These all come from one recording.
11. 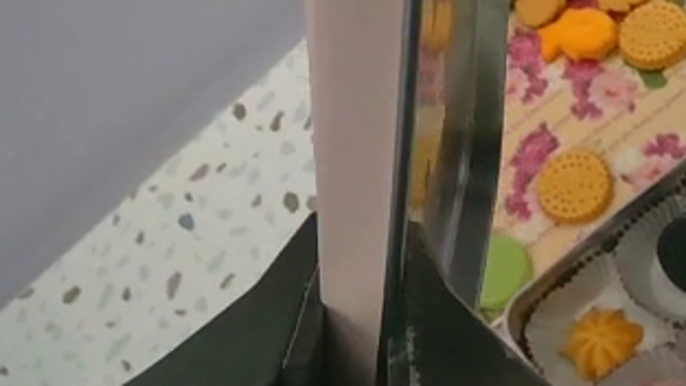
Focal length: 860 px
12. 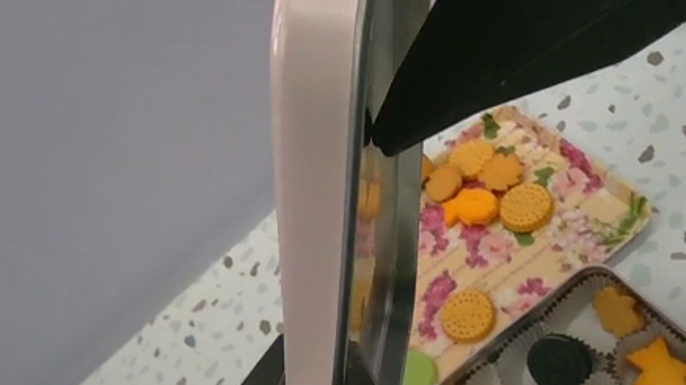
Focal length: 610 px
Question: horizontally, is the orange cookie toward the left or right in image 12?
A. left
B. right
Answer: B

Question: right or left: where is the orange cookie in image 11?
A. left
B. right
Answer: B

